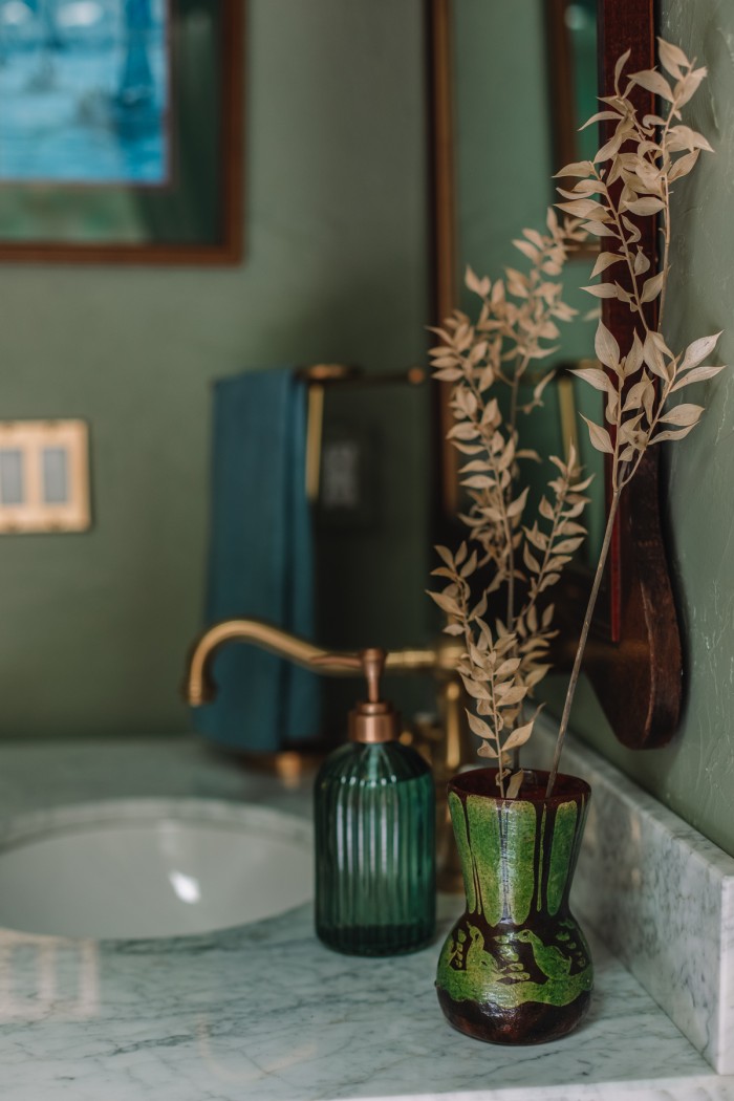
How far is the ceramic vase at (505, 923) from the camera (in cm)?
68.0
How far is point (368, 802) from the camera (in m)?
0.839
